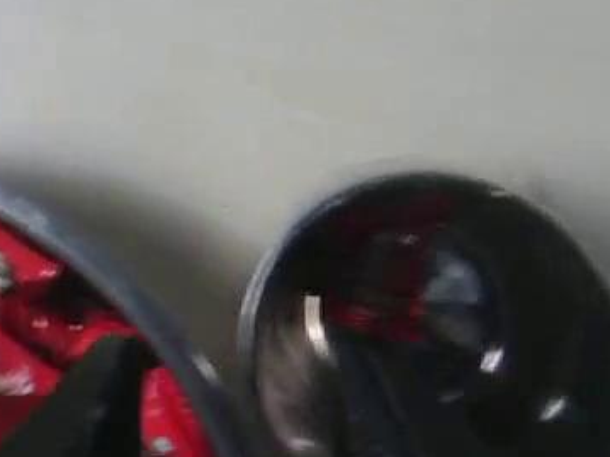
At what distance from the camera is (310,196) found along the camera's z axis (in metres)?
0.222

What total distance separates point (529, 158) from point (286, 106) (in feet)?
0.208

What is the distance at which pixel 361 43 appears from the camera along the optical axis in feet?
0.717

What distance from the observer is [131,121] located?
8.82 inches

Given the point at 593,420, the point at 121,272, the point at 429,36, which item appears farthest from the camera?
the point at 429,36

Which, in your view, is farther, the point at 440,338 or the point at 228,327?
the point at 228,327

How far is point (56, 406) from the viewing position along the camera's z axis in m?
0.093

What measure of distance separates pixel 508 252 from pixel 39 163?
0.128 metres

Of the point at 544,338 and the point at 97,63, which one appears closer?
the point at 544,338

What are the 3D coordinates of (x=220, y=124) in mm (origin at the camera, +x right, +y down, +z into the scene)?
(-23, -28, 223)

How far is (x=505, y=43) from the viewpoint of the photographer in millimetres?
216

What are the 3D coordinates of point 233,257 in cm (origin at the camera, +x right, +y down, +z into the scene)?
(-1.9, 0.8, 22.5)

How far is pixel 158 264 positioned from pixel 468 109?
0.091 meters

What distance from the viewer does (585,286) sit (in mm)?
155

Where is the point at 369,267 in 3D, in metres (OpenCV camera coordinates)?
(0.015, 0.009, 0.193)

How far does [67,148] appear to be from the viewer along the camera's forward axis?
8.89 inches

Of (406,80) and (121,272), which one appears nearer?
(121,272)

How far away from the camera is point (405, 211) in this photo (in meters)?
0.167

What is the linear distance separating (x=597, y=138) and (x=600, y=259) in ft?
0.099

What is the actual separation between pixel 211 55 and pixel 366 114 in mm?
44

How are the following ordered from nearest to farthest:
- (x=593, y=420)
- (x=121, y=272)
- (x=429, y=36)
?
(x=593, y=420), (x=121, y=272), (x=429, y=36)

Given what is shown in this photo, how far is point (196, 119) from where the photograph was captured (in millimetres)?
223
